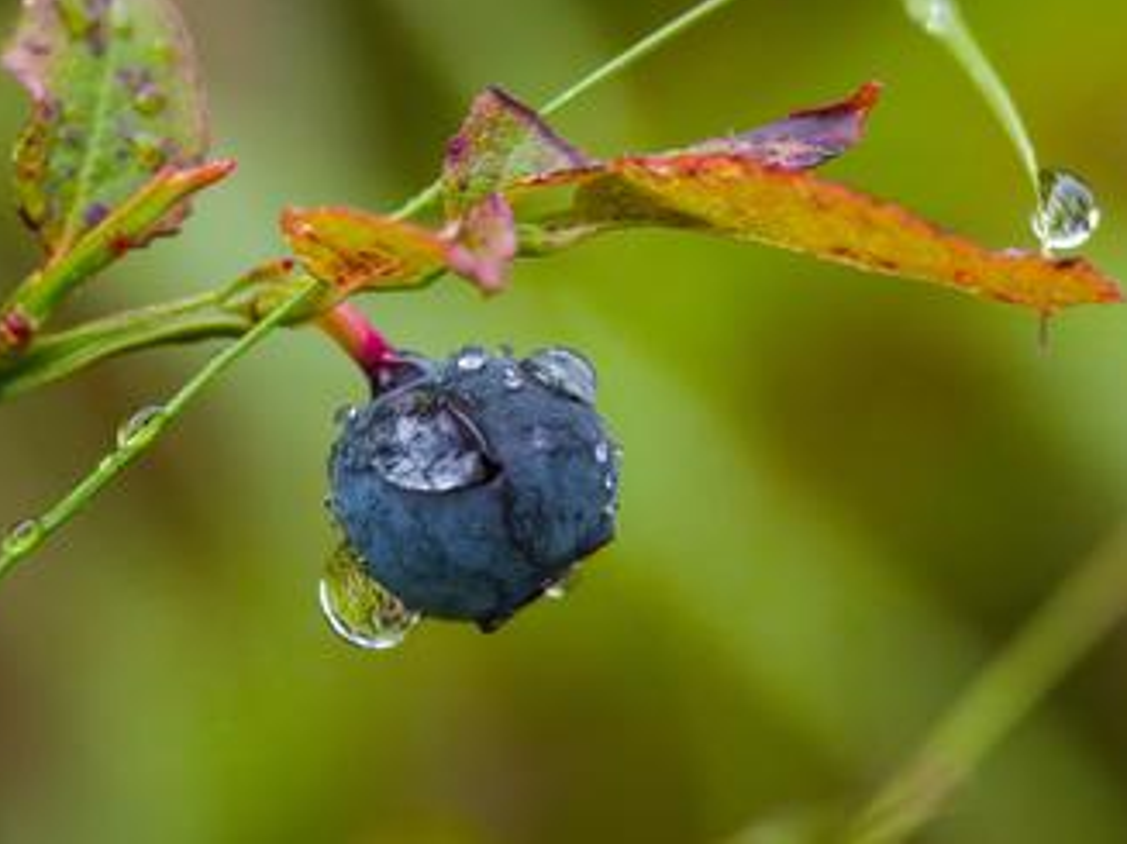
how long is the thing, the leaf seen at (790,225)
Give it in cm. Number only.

1.6

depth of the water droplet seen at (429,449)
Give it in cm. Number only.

10.7

